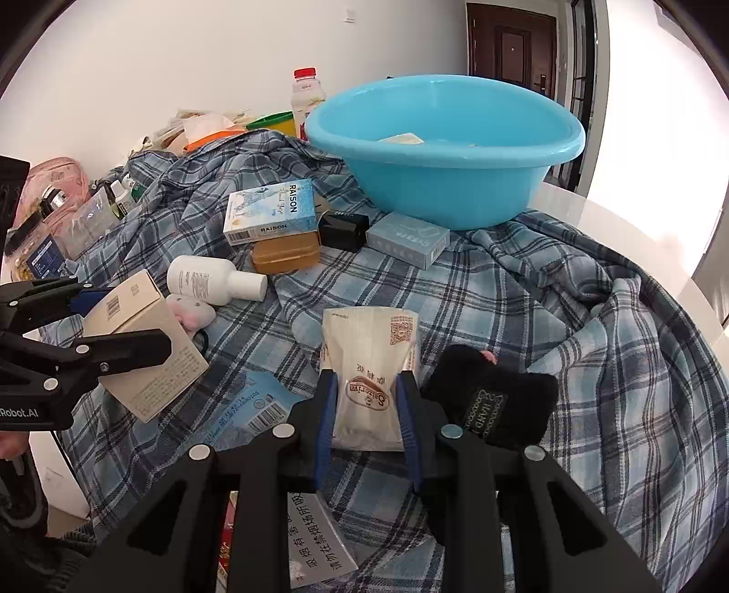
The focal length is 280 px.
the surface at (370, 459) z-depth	135 millimetres
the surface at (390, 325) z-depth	149 millimetres
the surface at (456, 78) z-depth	301 millimetres
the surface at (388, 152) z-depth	175 millimetres
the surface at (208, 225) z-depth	255 millimetres
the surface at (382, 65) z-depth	1209 millimetres
